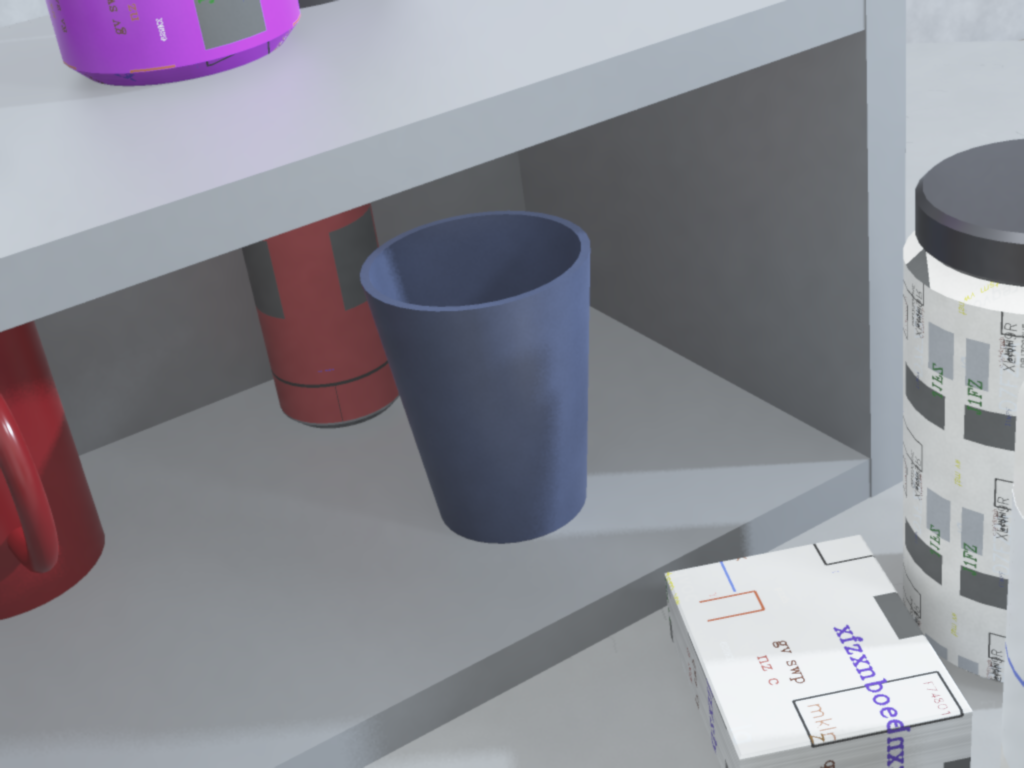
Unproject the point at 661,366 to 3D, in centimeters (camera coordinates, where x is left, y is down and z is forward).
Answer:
(-6.2, -0.7, 59.7)

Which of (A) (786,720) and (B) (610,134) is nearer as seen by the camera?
(A) (786,720)

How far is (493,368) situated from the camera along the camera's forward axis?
18.02 inches

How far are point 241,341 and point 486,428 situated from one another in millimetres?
184

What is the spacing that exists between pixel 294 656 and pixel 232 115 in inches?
6.91

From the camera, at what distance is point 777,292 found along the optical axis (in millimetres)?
529

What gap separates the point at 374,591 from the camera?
0.488 meters

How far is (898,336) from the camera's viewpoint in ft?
1.645

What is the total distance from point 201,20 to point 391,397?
20.9 cm

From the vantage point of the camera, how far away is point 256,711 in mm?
443

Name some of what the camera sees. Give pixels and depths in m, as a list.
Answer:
- box (814, 664): 0.412 m

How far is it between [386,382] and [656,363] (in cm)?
11.2

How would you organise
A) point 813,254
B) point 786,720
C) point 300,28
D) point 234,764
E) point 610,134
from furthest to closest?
point 610,134
point 813,254
point 300,28
point 234,764
point 786,720

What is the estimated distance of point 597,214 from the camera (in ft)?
2.028

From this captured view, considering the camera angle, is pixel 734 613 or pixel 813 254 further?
pixel 813 254

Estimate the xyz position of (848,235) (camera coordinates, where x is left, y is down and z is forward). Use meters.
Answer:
(-0.113, -0.050, 0.483)

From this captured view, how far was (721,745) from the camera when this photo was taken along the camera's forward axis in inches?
16.17

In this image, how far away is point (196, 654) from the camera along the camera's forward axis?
18.54 inches
